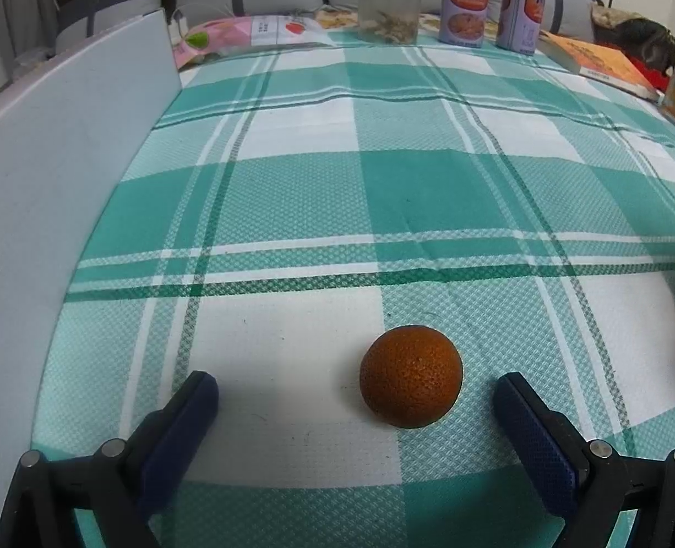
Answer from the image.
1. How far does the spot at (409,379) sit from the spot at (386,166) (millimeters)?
135 millimeters
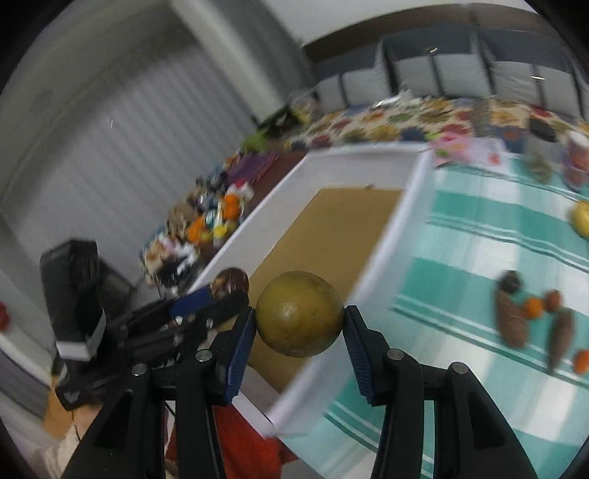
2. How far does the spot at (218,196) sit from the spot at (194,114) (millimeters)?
2274 millimeters
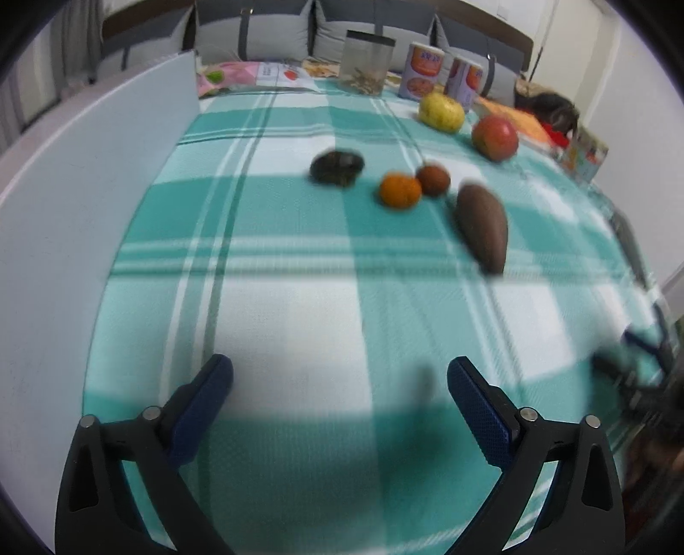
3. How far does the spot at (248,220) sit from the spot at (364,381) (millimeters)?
124 millimeters
